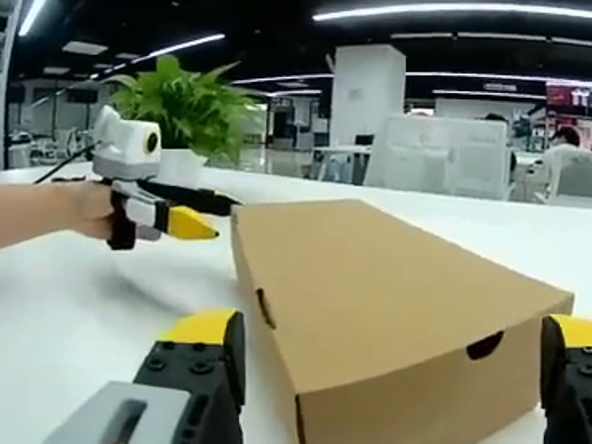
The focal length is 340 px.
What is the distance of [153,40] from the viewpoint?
4.653m

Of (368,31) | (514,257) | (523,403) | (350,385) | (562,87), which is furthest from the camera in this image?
(368,31)

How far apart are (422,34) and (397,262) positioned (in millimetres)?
4888

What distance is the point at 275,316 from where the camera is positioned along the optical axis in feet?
0.495

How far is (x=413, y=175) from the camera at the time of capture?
1.010 metres

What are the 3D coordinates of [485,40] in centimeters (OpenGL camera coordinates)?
(257.4, 253.3, -368.0)

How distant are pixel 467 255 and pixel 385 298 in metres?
0.091

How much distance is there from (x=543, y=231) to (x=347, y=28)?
4.480m

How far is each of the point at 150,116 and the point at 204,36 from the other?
4.808m

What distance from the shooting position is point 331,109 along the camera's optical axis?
461.5 cm

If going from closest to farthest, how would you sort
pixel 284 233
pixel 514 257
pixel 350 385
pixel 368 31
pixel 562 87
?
pixel 350 385, pixel 284 233, pixel 514 257, pixel 562 87, pixel 368 31

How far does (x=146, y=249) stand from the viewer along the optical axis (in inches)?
19.12

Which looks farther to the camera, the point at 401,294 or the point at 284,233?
the point at 284,233

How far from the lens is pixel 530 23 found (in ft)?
9.507

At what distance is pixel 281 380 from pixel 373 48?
4.922 m

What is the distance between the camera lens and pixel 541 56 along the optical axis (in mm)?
3640

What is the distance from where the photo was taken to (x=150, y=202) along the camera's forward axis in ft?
0.969

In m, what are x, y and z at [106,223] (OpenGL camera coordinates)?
(-0.209, -0.010, -0.327)

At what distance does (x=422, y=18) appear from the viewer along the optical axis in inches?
137.20

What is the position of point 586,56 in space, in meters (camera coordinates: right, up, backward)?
(4.260, 2.402, -3.187)

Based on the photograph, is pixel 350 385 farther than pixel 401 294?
No

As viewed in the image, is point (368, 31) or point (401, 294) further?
point (368, 31)

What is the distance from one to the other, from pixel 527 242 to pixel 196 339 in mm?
574
